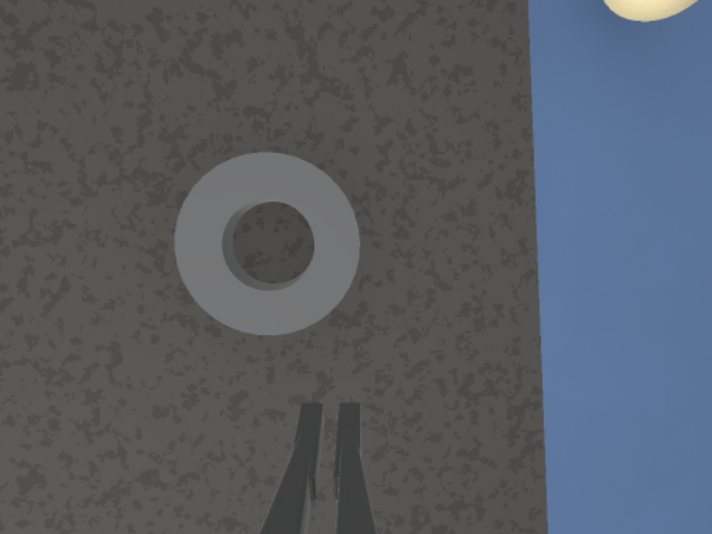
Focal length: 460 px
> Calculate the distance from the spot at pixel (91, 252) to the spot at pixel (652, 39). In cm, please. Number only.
23.5
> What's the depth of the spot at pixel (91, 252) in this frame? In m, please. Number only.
0.174
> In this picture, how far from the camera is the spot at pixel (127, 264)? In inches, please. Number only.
6.9
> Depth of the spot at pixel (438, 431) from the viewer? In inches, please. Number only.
7.5
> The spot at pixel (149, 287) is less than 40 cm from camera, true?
yes
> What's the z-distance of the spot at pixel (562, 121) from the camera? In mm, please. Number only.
183
